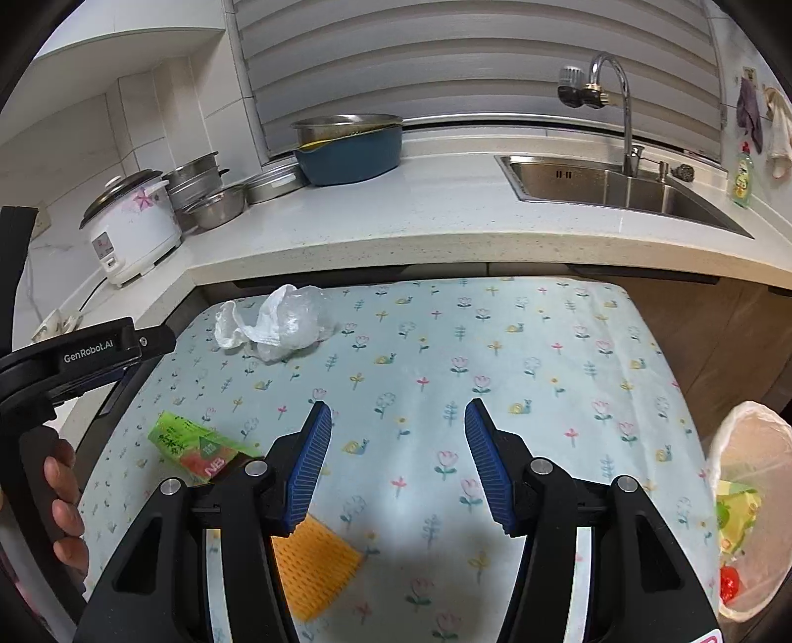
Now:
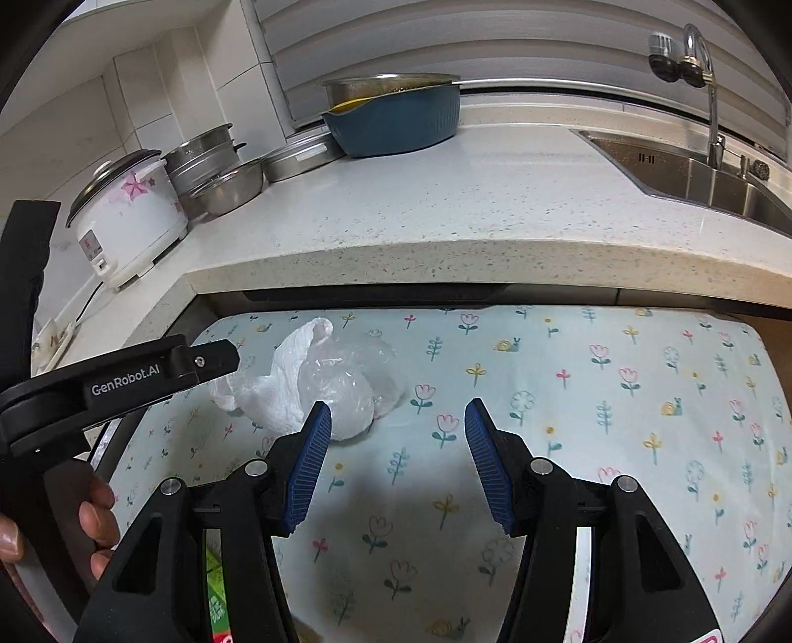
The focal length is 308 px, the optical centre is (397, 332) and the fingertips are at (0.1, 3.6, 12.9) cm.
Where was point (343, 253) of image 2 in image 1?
[305, 250]
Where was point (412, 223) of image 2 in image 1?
[360, 229]
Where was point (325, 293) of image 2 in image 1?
[294, 279]
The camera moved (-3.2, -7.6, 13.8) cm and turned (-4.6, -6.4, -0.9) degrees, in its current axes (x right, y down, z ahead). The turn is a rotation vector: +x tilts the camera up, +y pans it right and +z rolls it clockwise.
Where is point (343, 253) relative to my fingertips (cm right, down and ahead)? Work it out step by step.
Match in image 1: (305, 250)
Lens distortion: too large to triangulate
Depth ≈ 25.3 cm
Right of the camera ≈ -4.6 cm
Down from the camera ≈ -6.7 cm
Offset = (right, down, depth) - fingertips = (-4.6, -6.7, 25.3) - (0.1, 3.6, 12.9) = (-4.7, -10.3, 12.4) cm
Between the fingers? no
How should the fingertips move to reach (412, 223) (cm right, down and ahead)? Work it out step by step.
Match in image 1: (360, 229)
Lens distortion: too large to triangulate
Depth ≈ 24.9 cm
Right of the camera ≈ 1.2 cm
Down from the camera ≈ -9.2 cm
Offset = (right, down, depth) - fingertips = (1.2, -9.2, 24.9) - (0.1, 3.6, 12.9) = (1.1, -12.8, 12.0) cm
Between the fingers? no
